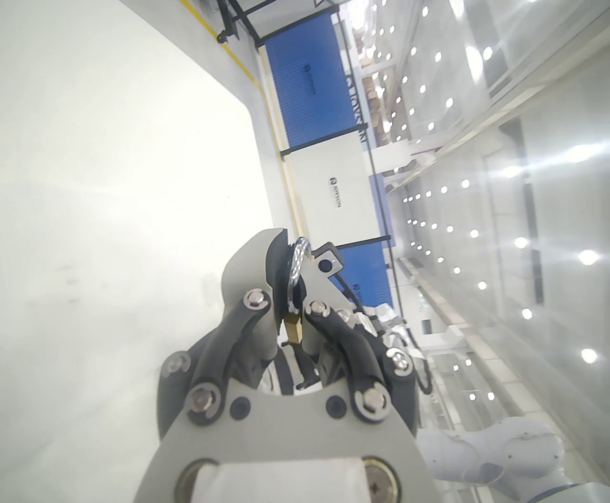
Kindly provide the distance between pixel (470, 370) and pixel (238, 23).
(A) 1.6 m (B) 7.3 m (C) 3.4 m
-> B
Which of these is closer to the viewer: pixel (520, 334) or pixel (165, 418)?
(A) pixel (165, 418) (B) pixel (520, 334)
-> A
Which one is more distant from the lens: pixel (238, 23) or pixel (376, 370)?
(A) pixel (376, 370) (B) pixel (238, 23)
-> B
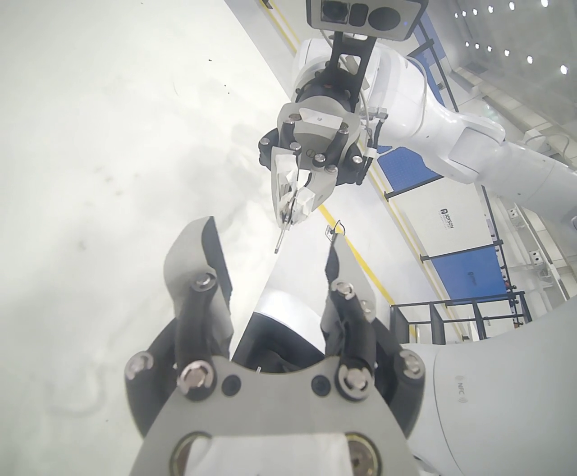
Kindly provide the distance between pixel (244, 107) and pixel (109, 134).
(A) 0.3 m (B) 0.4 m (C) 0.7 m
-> A
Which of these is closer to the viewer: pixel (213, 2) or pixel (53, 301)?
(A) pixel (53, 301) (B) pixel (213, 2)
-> A
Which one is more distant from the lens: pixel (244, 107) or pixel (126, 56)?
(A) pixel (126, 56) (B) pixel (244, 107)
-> B
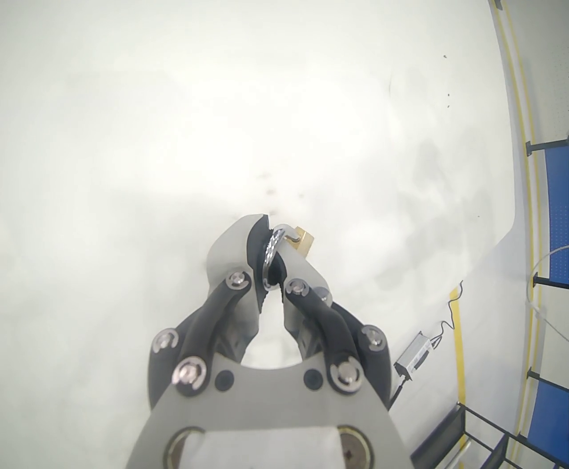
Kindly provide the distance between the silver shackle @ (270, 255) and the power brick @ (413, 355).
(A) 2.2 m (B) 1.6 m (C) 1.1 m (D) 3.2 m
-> B
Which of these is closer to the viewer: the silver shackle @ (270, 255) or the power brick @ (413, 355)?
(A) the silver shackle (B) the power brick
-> A
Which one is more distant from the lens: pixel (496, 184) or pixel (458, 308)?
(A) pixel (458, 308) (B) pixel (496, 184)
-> A
